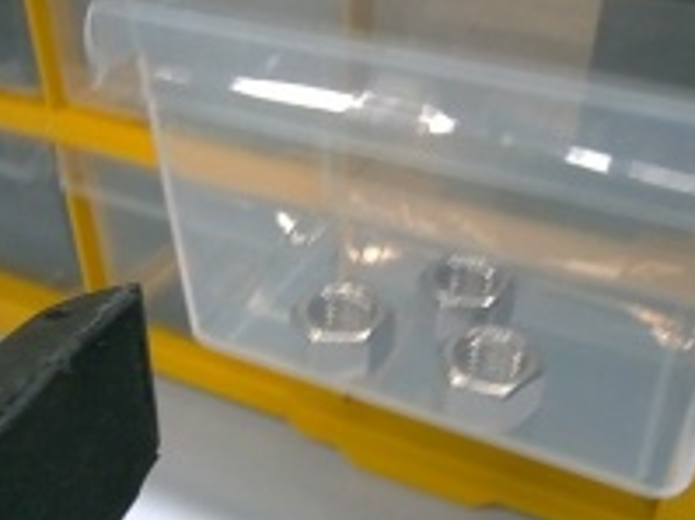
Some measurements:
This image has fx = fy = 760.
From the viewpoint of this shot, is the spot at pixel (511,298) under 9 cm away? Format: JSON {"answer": false}
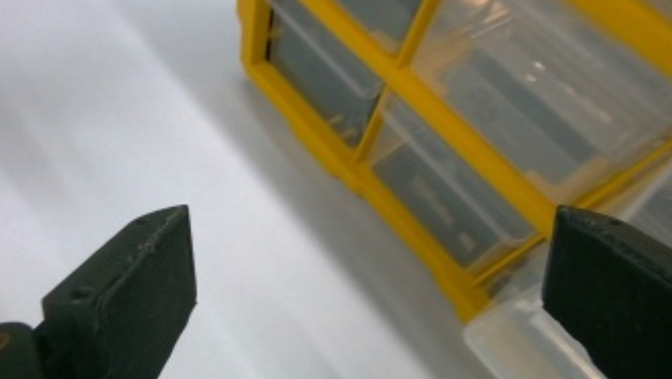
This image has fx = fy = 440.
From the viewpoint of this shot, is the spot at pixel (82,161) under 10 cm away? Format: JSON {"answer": false}
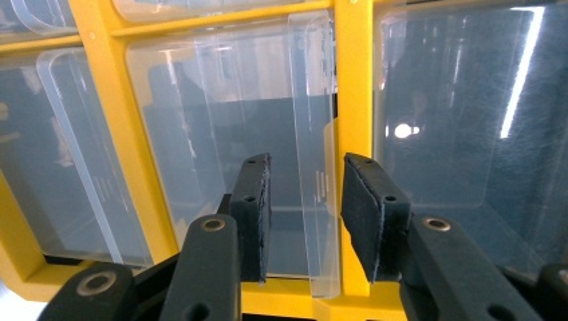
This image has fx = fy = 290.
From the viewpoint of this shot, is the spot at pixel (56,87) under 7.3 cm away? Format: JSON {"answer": false}
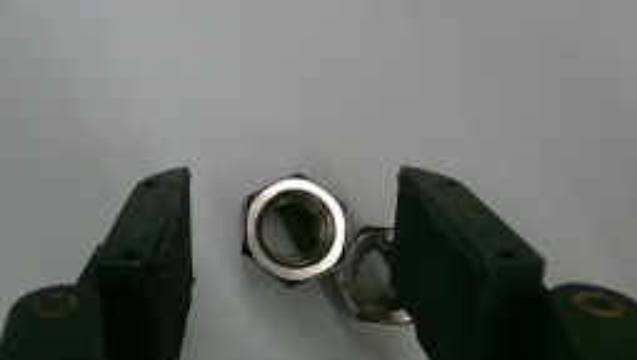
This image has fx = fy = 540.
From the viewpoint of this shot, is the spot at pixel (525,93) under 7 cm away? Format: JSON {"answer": false}
